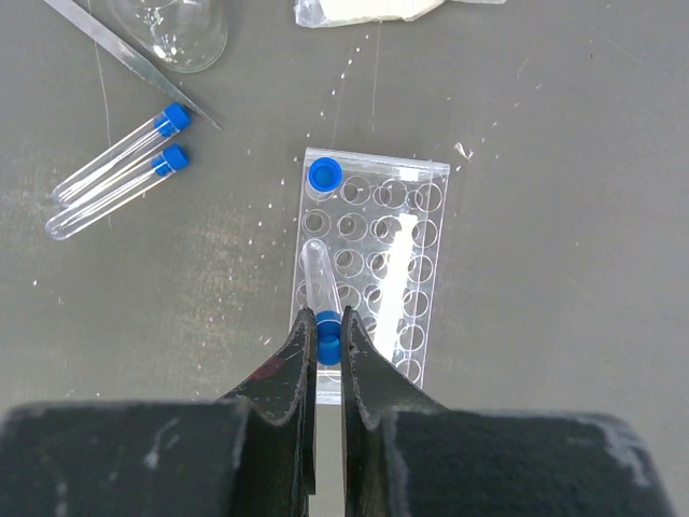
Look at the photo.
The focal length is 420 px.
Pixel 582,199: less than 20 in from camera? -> Yep
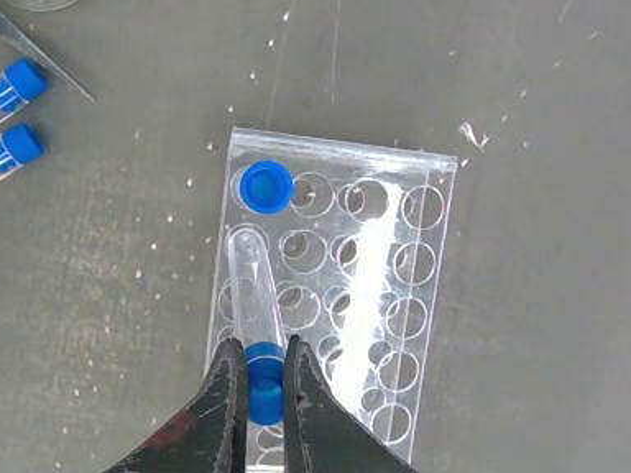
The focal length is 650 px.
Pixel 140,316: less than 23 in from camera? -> Yep
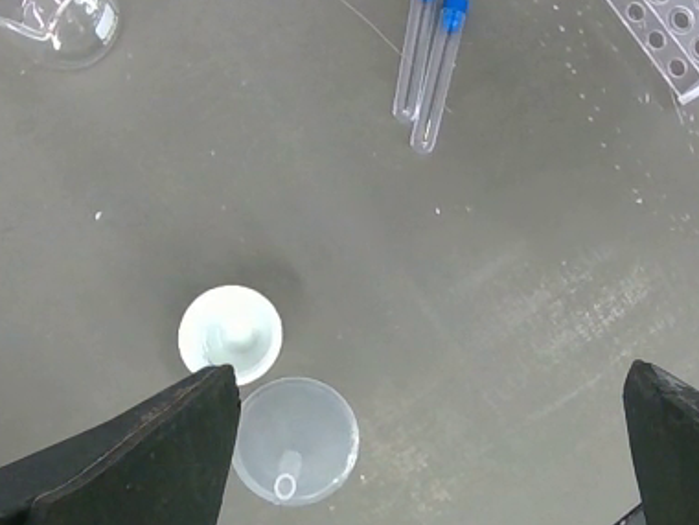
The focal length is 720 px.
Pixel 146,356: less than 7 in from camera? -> Nope
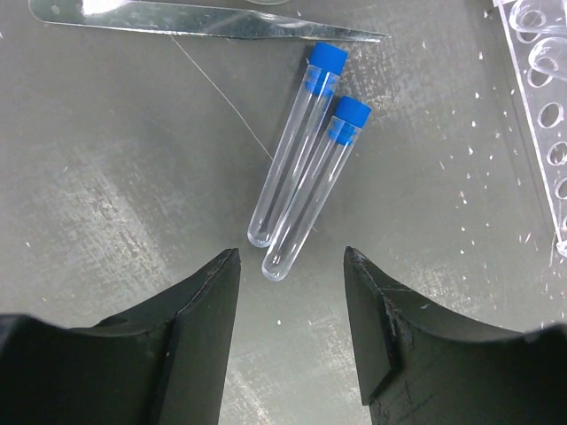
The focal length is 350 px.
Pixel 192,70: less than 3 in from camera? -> Nope
